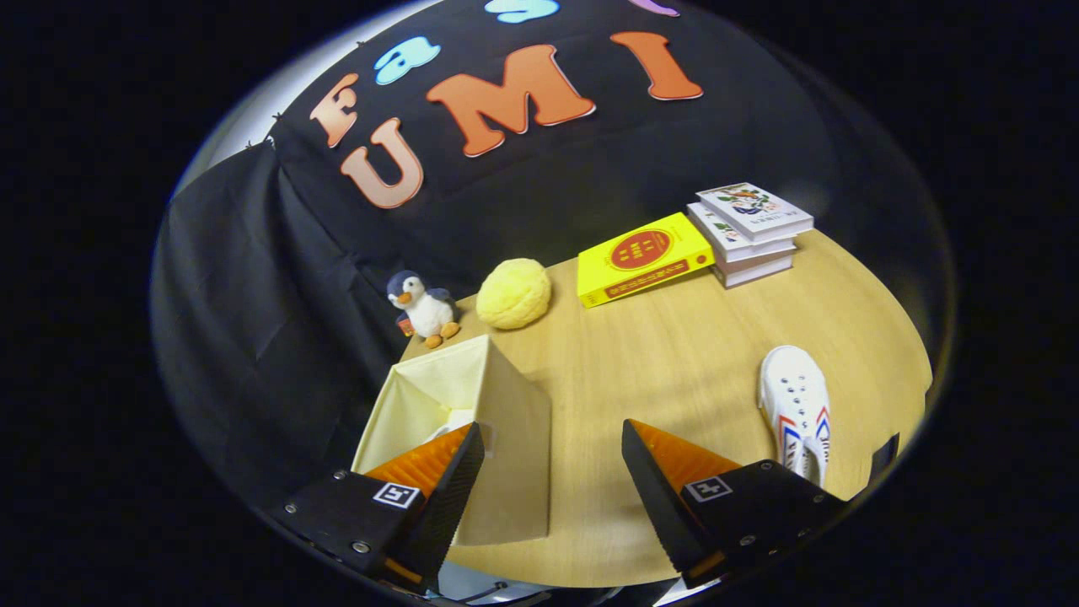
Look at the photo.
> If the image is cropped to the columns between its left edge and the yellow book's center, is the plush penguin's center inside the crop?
yes
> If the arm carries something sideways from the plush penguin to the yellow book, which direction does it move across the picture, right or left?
right
